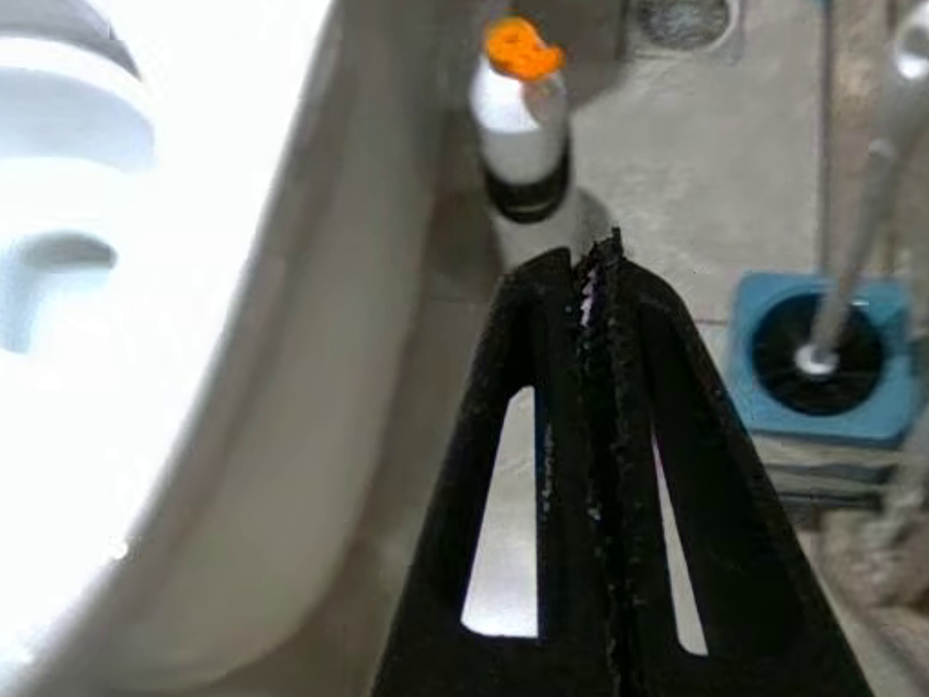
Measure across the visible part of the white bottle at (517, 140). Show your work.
Real span ≈ 5.2 cm
Edge pixels: (479, 146), (568, 134)
Span in the image = √((568 − 479)² + (146 − 134)²) = 90 px
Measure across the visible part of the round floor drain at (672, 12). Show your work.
Real span ≈ 8.0 cm
Edge pixels: (632, 12), (734, 12)
Span in the image = 734 − 632 = 102 px
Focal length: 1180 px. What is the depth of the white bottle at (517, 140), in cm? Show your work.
Depth = focal length × real span / span in the image = 1180 × 5.2 / 90 = 68.2 cm
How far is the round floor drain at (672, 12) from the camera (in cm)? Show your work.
Depth = focal length × real span / span in the image = 1180 × 8.0 / 102 = 92.5 cm
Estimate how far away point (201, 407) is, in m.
0.441
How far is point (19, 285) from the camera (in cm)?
66.5
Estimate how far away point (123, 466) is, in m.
0.429
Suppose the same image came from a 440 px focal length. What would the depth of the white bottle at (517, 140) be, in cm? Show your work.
Depth = focal length × real span / span in the image = 440 × 5.2 / 90 = 25.4 cm
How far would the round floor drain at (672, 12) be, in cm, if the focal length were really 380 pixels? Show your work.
Depth = focal length × real span / span in the image = 380 × 8.0 / 102 = 29.8 cm
